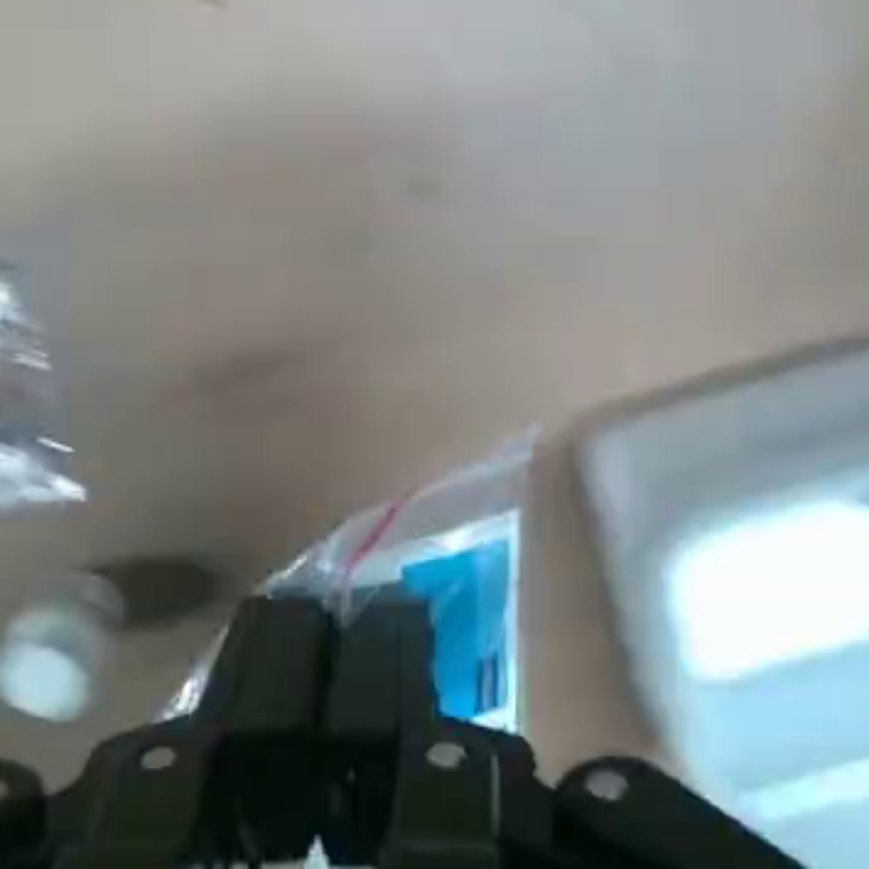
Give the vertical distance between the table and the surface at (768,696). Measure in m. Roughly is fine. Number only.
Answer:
0.03
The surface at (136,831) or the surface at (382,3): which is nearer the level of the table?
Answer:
surface at (382,3)
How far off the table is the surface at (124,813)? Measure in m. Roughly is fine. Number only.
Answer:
0.29
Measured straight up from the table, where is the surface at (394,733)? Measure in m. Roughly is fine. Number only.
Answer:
0.27
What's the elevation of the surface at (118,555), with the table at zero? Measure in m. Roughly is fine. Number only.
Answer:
0.00
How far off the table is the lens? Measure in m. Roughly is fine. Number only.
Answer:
0.36
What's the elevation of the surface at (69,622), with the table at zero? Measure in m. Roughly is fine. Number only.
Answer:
0.04
